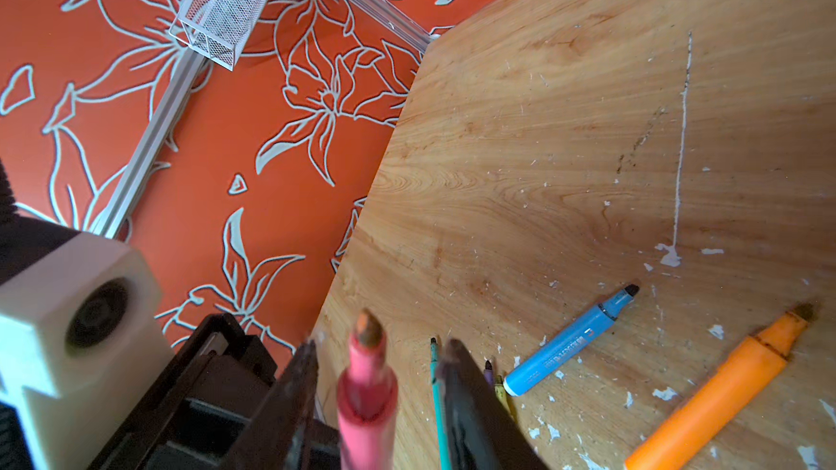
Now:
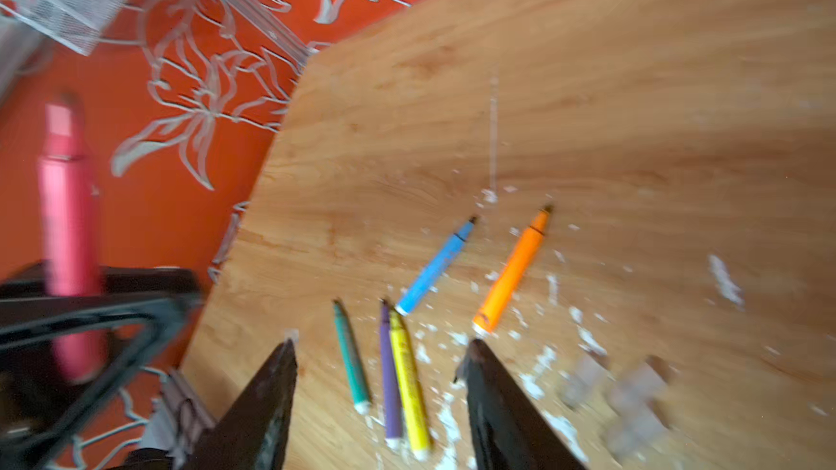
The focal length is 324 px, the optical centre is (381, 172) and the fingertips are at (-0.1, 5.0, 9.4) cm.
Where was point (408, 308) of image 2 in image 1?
[520, 387]
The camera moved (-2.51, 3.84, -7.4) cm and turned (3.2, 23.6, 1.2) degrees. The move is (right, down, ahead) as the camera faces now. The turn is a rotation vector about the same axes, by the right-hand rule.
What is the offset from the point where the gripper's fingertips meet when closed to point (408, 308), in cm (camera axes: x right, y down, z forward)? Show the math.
Match in image 1: (520, 387)
Lens distortion: small
Corrected for the turn = (520, 387) rotated by (-3.2, -23.6, -1.2) degrees = (385, 393)
Disparity in y = 393 - 308 = 85 px
Pixels from centre = 393 - 172 = 221 px
Depth = (focal length * move down - pixels from centre * move ahead) / disparity = (324 * 3.84 - 221 * (-7.4)) / 85 = (1244.16 - (-1635.4)) / 85 = 2879.56 / 85 = 33.9 cm
Right of the camera: about 2.9 cm
Down from the camera: about 13.4 cm
From the fingertips = (right, down, depth) - fingertips = (2.9, 13.4, 33.9) - (-0.1, 5.0, 9.4) = (3.0, 8.4, 24.5) cm
Would closing now pinch that exact spot? no
